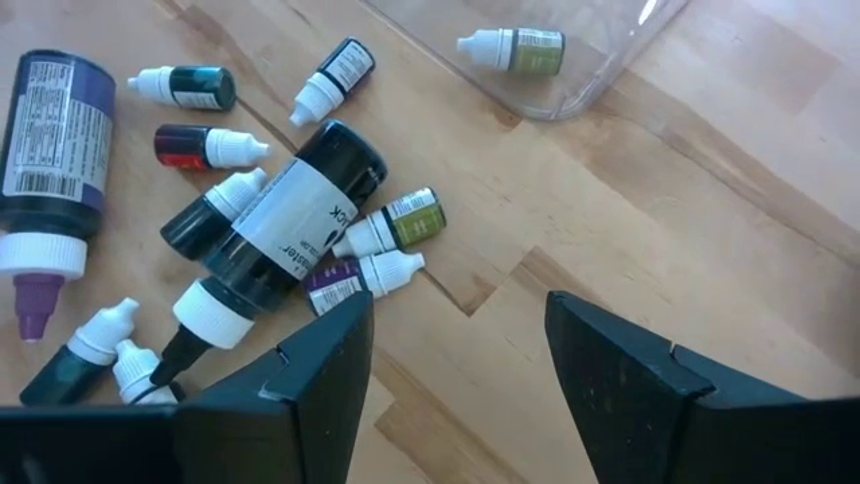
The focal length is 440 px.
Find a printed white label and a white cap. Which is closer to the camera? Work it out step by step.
Printed white label: pixel (61, 133), depth ≈ 17.9 cm
White cap: pixel (320, 96), depth ≈ 19.9 cm
Comparison: 17.9 < 19.9
Answer: printed white label
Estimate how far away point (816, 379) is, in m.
0.174
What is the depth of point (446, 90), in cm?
21.5
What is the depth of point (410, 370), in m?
0.178
